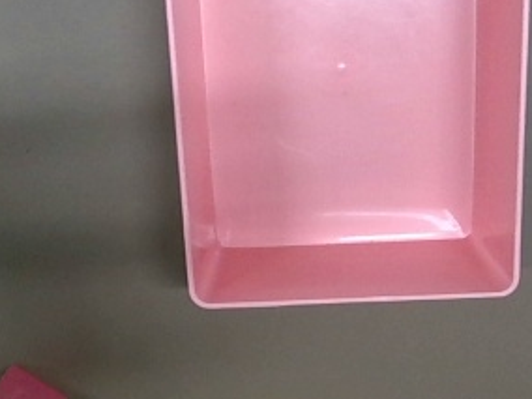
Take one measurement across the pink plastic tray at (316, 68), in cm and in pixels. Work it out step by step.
Actual size ≈ 24.3 cm
Opposite edges: (173, 75), (523, 58)
Size in the image = sqrt((523 - 173)^2 + (75 - 58)^2) = 350 px
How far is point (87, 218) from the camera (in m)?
0.622
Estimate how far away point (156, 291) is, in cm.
64.0
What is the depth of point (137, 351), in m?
0.655
